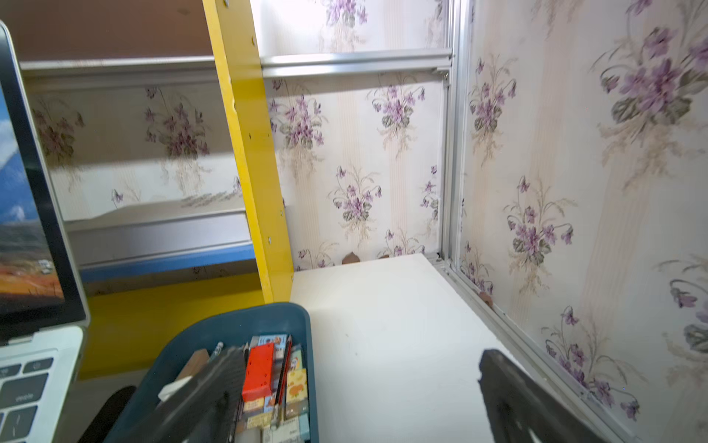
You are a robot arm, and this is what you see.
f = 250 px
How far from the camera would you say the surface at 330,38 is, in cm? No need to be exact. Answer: I'd estimate 48 centimetres.
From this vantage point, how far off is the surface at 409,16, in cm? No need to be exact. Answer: Around 49 centimetres.
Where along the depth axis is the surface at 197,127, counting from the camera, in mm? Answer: Its depth is about 490 millimetres.
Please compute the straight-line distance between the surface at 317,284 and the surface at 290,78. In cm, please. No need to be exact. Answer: ~38 centimetres
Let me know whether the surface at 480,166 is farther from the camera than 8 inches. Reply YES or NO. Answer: YES
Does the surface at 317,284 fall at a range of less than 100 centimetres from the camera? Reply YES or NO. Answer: YES
